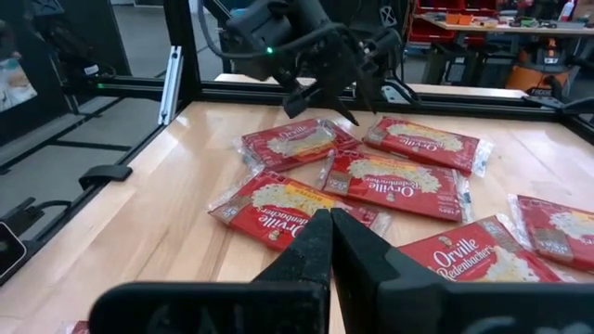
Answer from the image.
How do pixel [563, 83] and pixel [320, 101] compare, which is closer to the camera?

Pixel [320, 101]

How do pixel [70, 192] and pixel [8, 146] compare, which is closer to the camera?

Pixel [70, 192]

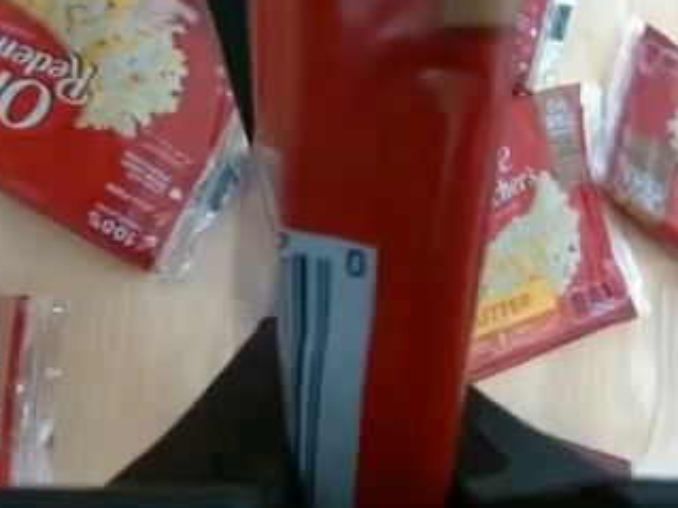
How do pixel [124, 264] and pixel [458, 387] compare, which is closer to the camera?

Pixel [458, 387]

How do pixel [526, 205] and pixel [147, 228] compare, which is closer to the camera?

Pixel [147, 228]

